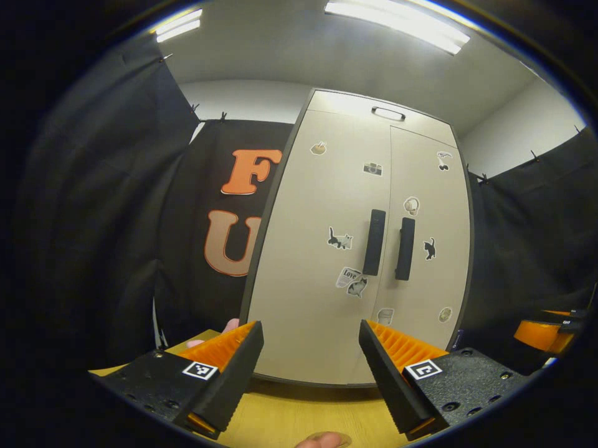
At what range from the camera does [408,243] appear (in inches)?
14.28

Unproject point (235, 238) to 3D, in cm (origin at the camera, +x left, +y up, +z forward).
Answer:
(30.4, -7.8, 91.0)

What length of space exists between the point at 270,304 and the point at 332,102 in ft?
2.297

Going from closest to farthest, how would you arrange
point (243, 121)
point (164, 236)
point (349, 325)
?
1. point (349, 325)
2. point (164, 236)
3. point (243, 121)

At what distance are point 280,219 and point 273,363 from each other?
0.379 meters

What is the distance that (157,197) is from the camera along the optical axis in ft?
2.591

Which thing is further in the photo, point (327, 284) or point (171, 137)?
point (171, 137)

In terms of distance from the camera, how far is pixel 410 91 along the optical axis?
46.51 inches

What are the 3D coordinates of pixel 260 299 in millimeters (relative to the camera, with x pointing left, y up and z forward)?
(82, -179, 385)

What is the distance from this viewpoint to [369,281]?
376mm

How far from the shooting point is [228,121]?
1.150 meters

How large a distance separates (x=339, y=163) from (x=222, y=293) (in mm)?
810

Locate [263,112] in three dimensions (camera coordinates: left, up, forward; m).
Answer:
(0.279, 0.927, 1.240)

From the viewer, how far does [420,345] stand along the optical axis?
0.082 meters

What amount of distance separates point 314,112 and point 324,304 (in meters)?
0.606

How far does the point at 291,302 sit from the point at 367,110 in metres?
0.676

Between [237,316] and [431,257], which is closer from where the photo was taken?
[431,257]

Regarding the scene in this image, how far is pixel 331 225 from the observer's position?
0.417 metres

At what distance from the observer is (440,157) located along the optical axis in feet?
1.504

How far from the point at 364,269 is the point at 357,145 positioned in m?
0.363

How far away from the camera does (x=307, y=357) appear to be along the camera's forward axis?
34.2 cm

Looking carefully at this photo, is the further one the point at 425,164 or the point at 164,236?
the point at 164,236

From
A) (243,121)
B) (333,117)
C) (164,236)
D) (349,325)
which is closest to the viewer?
(349,325)
